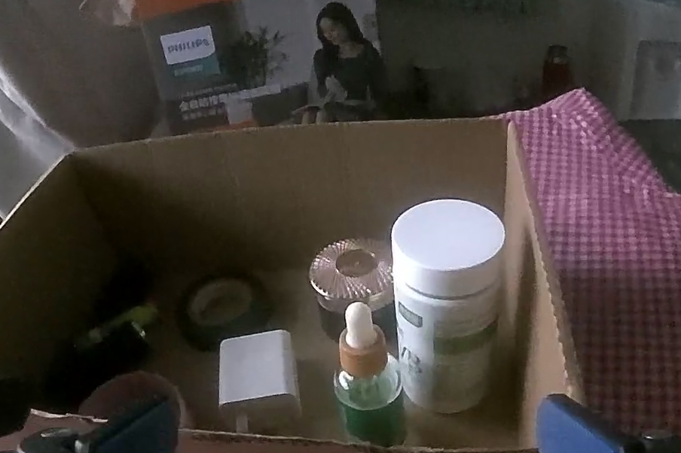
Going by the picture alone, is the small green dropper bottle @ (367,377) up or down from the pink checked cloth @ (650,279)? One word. Down.
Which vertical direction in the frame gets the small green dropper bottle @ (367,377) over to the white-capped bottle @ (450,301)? Up.
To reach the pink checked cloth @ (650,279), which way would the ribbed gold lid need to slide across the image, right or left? Right.
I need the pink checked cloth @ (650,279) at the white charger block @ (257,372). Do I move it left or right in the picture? Left.
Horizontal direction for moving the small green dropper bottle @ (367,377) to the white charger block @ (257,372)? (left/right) Left.
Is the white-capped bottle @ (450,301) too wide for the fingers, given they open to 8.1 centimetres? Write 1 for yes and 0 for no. 0
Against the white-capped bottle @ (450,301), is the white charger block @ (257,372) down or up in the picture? Down.
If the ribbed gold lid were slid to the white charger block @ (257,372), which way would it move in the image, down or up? Down.
